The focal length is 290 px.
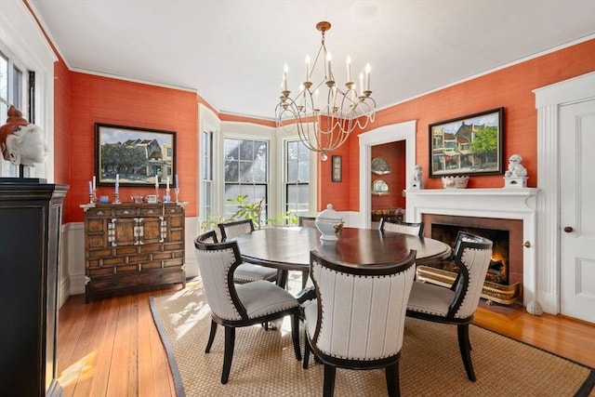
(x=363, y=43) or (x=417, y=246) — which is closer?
(x=417, y=246)

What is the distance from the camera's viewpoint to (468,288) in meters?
1.84

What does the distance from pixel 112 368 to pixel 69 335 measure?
0.78 metres

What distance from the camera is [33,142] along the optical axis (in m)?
1.37

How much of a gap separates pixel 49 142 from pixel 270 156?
128 inches

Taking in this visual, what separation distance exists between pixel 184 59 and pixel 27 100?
1.44 meters

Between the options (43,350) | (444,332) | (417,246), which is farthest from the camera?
(444,332)

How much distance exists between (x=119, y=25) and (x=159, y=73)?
1036 mm

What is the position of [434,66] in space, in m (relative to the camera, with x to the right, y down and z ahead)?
(1.54, -1.49, 3.27)

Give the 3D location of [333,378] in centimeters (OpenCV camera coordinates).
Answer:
(18, 92, 148)

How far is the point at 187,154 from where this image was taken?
13.3ft

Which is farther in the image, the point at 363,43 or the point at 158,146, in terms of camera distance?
the point at 158,146

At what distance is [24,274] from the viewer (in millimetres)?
1266

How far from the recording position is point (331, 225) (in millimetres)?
2336

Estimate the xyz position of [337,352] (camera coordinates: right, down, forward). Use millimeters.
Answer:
(195, 762, 1436)

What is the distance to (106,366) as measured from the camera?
2039 millimetres

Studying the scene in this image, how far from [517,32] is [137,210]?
4.20 metres

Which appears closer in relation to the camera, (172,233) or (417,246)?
(417,246)

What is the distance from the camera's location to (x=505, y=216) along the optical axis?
3.22 meters

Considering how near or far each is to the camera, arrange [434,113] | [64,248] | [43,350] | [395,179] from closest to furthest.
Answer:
1. [43,350]
2. [64,248]
3. [434,113]
4. [395,179]

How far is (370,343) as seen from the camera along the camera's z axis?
1.40 metres

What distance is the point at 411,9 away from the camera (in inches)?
87.8

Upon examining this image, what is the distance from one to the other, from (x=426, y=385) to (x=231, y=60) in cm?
333
